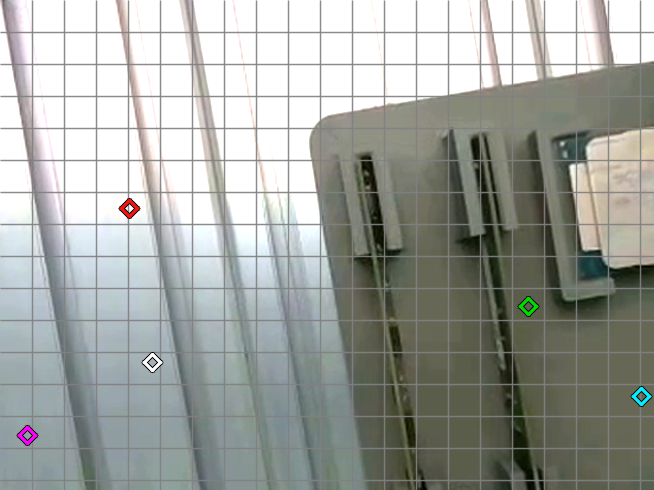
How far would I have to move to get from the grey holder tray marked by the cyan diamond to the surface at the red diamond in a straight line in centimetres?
19 cm
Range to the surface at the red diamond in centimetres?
27 cm
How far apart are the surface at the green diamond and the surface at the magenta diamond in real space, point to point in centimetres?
18 cm
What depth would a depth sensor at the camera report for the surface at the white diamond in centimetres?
26 cm
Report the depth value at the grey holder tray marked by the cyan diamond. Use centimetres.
25 cm
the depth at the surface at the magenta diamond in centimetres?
26 cm
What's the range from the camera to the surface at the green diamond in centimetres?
25 cm
